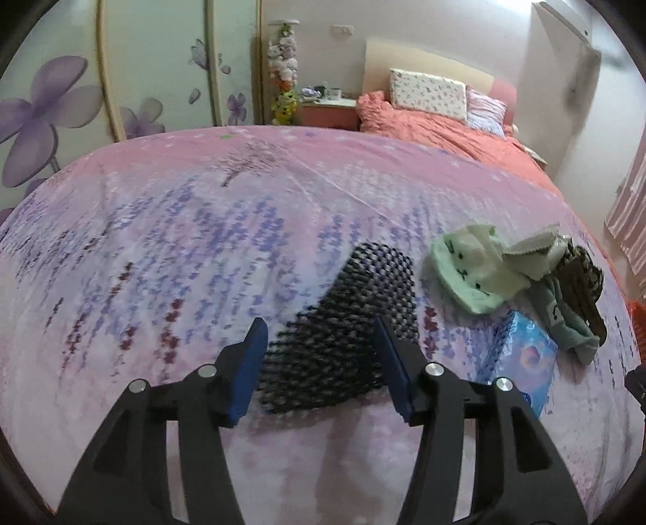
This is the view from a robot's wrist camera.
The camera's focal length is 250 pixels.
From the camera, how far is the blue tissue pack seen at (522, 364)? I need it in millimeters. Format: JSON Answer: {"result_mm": 108}
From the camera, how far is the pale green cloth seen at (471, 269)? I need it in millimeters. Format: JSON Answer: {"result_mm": 169}
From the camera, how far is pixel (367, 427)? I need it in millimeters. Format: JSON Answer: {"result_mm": 111}
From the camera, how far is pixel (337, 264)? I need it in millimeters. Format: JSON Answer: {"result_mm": 184}
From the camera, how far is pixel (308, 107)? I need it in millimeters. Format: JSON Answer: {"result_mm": 1615}
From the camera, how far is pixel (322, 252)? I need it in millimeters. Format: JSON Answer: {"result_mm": 192}
